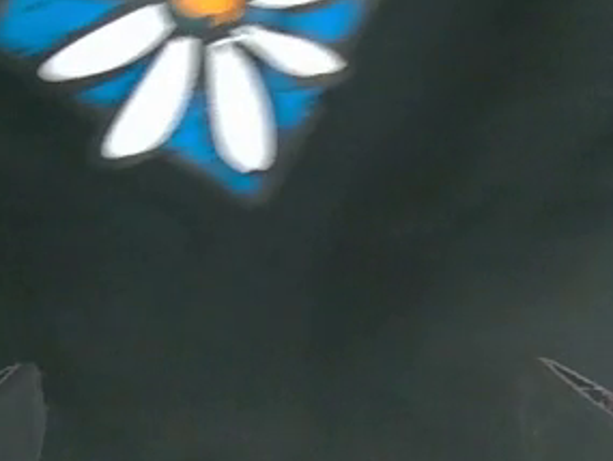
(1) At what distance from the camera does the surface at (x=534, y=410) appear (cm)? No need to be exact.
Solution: about 14 cm
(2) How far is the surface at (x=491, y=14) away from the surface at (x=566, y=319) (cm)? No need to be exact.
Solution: about 8 cm
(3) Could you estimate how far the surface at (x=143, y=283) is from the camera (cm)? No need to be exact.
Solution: about 19 cm
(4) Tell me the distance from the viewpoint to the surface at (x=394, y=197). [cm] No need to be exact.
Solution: about 20 cm
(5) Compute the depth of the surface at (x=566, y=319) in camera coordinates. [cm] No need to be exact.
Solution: about 21 cm
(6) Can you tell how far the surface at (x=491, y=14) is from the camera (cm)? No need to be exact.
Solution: about 19 cm
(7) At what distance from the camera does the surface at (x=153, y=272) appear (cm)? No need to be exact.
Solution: about 19 cm
